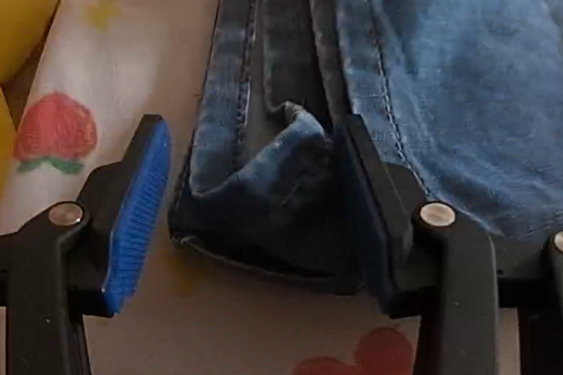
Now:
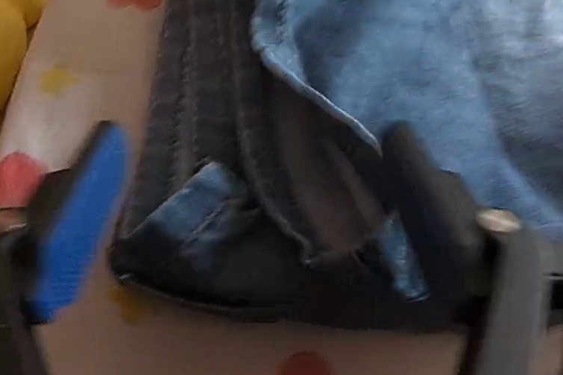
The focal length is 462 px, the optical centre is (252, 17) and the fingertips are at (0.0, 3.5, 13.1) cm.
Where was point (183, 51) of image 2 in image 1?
out of view
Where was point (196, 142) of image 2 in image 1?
[269, 83]
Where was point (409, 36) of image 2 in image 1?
out of view
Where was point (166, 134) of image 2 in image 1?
[234, 73]
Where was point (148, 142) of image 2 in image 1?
[213, 81]
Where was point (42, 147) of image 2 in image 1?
[86, 84]
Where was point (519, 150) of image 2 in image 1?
out of view
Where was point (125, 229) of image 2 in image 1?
[195, 184]
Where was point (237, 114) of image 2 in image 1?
[317, 54]
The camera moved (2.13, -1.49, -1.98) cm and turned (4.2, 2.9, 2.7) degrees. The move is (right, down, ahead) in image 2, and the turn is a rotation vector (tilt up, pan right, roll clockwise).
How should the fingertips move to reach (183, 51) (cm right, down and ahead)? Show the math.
Same point in image 1: out of view, so can't triangulate
Depth ≈ 21.4 cm
Right of the camera = (x - centre x) · depth / focal length = (183 - 252) · 21.4 / 462 = -3.2 cm
Down from the camera = (y - centre y) · depth / focal length = (51 - 17) · 21.4 / 462 = 1.6 cm
Offset = (right, down, depth) - fingertips = (-3.2, 1.6, 21.4) - (0.0, 3.5, 13.1) = (-3.2, -1.9, 8.3) cm
Between the fingers? no
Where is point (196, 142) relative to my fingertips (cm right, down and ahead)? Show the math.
Same point in image 1: (269, 83)
Lens distortion: small
With the camera's turn undone = (269, 83) rotated by (-4.2, -2.9, -2.7) degrees = (250, 118)
Parallax in x = 250 - 196 = 54 px
Pixels from centre = 250 - 252 = -2 px
Depth = (focal length · move right - pixels from centre · move ahead) / parallax = (462 · 2.13 - (-2) · (-1.98)) / 54 = (984.06 - 3.96) / 54 = 980.1 / 54 = 18.2 cm
Right of the camera = (x - centre x) · depth / focal length = (196 - 252) · 18.2 / 462 = -2.2 cm
Down from the camera = (y - centre y) · depth / focal length = (142 - 17) · 18.2 / 462 = 4.9 cm
Offset = (right, down, depth) - fingertips = (-2.2, 4.9, 18.2) - (0.0, 3.5, 13.1) = (-2.2, 1.4, 5.1) cm
Between the fingers? no
